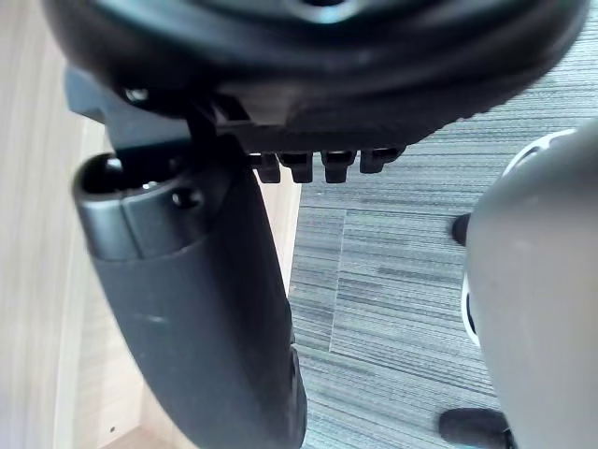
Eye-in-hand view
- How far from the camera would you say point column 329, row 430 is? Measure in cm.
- It's 63.1 cm away.
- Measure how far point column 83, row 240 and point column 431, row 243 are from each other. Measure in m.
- Roughly 0.562 m in a straight line.
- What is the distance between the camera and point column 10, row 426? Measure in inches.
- About 11.2 in.
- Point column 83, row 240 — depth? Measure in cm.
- 26.1 cm or so.
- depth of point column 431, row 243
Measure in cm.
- Maybe 57.9 cm.
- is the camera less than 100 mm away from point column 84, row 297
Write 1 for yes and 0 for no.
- 0
